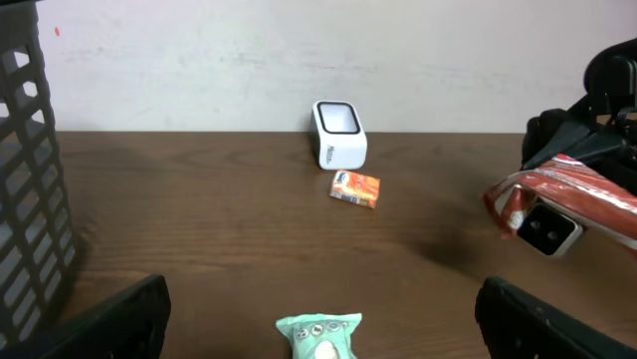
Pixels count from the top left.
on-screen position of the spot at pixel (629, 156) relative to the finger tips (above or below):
Above.
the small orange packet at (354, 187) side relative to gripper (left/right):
Right.
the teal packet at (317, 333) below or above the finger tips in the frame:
Below.
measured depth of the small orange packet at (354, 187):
51.7 cm.
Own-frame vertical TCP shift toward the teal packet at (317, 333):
Down.
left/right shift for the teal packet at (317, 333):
Left: 0.3 cm.
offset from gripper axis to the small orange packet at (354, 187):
Right: 5.4 cm; down: 16.7 cm.
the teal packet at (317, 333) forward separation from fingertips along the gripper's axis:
13.8 cm.
